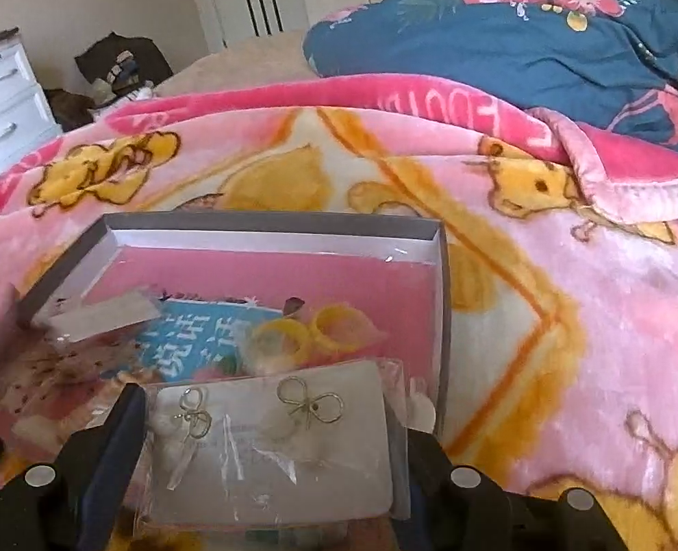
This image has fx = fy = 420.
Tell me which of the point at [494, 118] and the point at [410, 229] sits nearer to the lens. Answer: point at [410, 229]
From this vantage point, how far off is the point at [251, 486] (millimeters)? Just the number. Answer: 91
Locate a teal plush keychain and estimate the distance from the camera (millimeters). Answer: not in this picture
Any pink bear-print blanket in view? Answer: yes
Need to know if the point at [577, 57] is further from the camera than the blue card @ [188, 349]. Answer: yes
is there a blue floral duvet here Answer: yes
